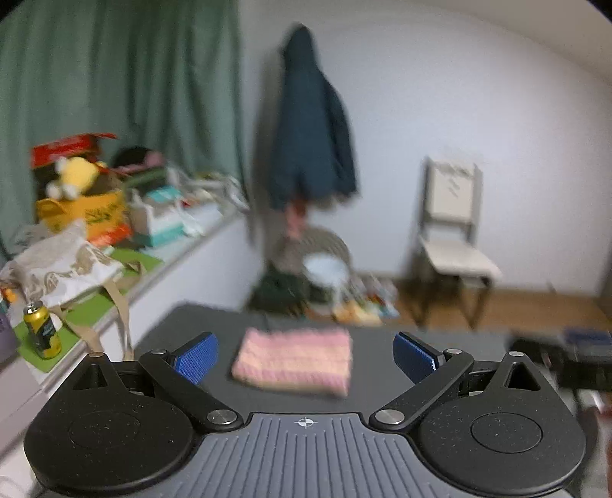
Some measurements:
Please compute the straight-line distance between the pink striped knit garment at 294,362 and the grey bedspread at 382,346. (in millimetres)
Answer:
269 millimetres
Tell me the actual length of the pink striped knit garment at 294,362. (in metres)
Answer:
0.27 metres
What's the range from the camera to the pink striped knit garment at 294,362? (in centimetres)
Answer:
65 centimetres
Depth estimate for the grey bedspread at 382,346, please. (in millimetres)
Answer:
764 millimetres
